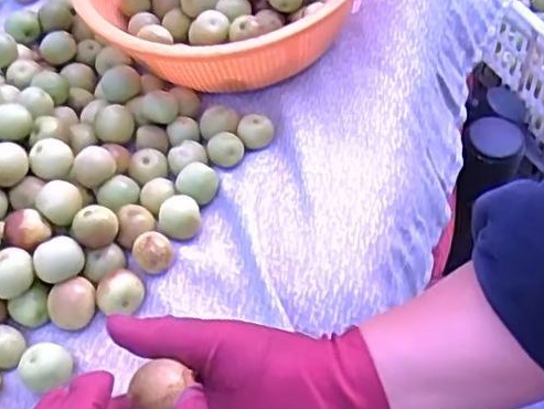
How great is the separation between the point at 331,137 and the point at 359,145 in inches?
1.15

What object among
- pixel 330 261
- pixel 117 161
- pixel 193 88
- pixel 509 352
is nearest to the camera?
pixel 509 352

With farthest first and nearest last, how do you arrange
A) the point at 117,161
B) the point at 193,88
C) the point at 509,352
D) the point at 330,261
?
the point at 193,88, the point at 117,161, the point at 330,261, the point at 509,352

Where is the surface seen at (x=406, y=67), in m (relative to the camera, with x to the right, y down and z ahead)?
(0.114, -0.115, 0.576)

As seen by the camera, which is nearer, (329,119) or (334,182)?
(334,182)

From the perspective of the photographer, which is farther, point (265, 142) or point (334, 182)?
point (265, 142)

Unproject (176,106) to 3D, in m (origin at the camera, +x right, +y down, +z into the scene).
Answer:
(-0.079, -0.081, 0.573)

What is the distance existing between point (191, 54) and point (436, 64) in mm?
227

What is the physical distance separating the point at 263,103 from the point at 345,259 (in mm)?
187

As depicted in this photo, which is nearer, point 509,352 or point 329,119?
point 509,352

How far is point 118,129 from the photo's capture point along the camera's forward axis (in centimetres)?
55.8

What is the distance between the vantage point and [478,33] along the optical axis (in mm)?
699

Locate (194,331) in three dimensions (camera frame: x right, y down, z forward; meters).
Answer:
(-0.037, 0.060, 0.342)

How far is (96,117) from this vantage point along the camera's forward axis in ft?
1.842

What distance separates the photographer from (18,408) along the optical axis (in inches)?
18.68

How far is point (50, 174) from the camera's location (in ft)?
1.710

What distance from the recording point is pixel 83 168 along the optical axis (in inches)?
20.75

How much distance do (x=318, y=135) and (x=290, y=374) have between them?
0.267m

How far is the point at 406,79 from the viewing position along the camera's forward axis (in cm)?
56.9

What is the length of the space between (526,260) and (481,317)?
3.3cm

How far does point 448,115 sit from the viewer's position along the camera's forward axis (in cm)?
62.0

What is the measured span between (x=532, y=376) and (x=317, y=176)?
0.824 feet

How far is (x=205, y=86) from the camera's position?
1.945 ft
